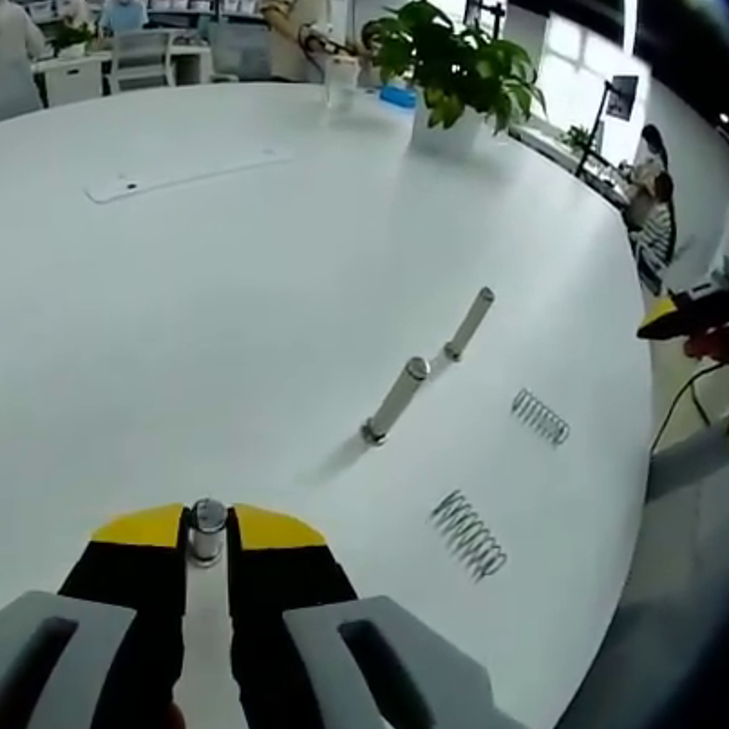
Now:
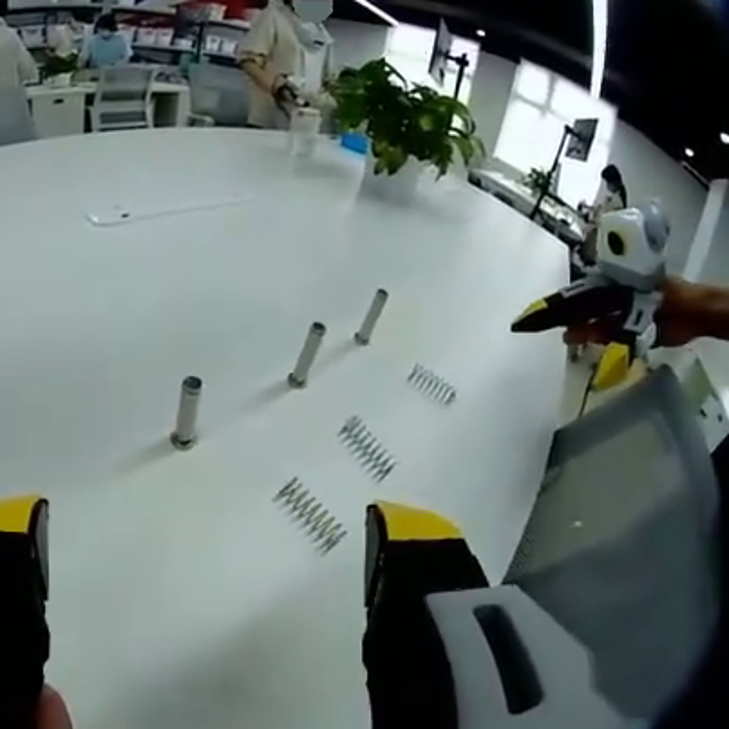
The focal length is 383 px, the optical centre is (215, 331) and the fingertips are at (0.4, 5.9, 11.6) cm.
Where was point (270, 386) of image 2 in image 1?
[341, 443]
